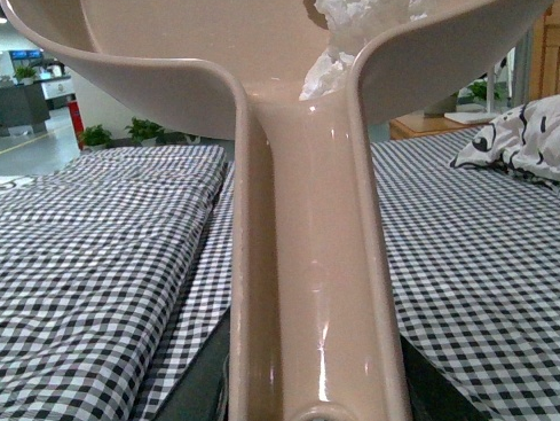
<question>Estimate the real-world distance between the surface at (218, 227) and the surface at (546, 301). I need it in cm. Return JSON.</question>
<answer>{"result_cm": 63.5}</answer>
<question>Point to a pink dustpan. Return JSON.</question>
<answer>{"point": [183, 45]}</answer>
